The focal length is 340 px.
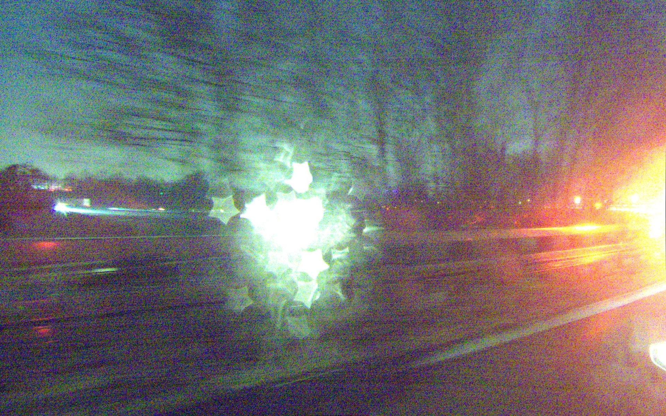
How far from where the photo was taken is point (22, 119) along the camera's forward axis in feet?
24.6

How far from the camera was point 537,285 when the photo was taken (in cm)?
643

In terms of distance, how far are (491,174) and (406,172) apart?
132 inches

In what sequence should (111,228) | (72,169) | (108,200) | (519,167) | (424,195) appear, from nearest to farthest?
1. (111,228)
2. (108,200)
3. (72,169)
4. (424,195)
5. (519,167)

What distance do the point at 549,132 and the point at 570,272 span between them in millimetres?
7996

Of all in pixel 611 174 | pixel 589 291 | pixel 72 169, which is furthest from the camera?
pixel 611 174

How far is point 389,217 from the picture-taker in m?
21.1

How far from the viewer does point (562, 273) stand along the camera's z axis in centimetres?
748

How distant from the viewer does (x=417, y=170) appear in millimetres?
13654

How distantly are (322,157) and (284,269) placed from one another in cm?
1122

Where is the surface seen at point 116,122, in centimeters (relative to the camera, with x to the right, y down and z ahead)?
(-464, -179, 722)

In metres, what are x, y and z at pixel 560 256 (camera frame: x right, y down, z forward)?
(4.35, 0.85, 6.62)

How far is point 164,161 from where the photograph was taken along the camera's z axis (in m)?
10.9

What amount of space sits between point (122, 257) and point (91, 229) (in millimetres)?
353

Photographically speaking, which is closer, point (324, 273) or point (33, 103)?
point (33, 103)

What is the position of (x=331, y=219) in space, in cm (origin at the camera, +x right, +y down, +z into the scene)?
(-17, 36, 1386)

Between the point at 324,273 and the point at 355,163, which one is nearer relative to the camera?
the point at 355,163

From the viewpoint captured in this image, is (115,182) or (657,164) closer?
(115,182)

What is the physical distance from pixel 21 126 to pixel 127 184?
3.12 m

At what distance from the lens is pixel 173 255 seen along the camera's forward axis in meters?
3.18

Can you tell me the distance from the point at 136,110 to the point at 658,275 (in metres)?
12.0

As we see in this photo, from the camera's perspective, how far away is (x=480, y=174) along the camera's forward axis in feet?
41.4

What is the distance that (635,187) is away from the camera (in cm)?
6860
